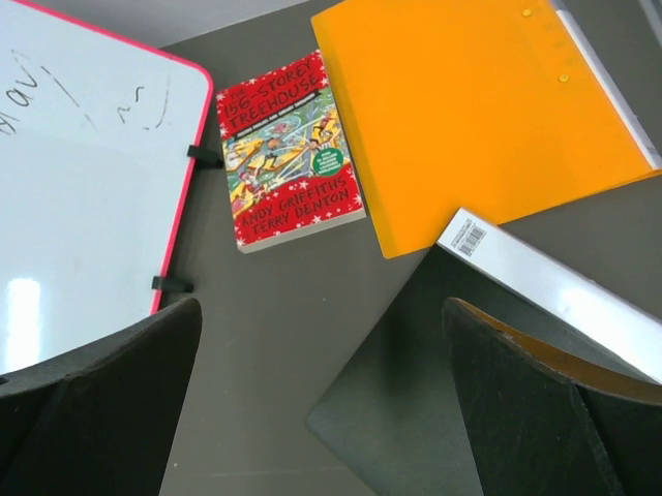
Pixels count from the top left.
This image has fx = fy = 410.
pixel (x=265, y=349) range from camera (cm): 38.2
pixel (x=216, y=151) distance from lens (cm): 46.0
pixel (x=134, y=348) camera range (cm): 9.7
